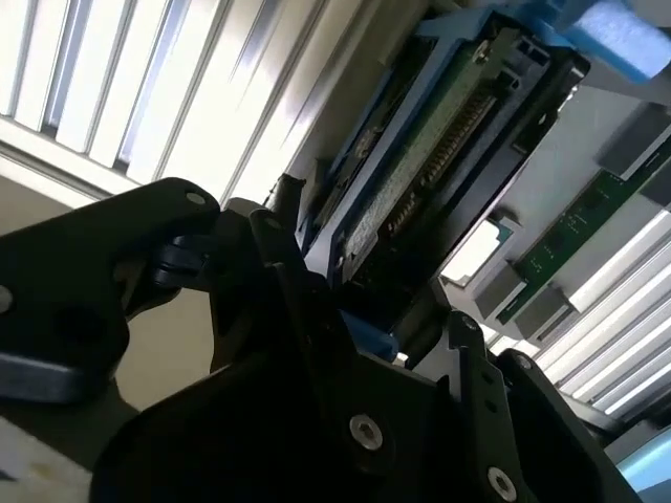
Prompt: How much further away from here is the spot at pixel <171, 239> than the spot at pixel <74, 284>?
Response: By about 2.3cm.

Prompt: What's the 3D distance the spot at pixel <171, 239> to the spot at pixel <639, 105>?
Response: Roughly 24.7cm in a straight line.

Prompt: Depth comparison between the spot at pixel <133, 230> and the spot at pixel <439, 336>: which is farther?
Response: It would be the spot at pixel <439, 336>.

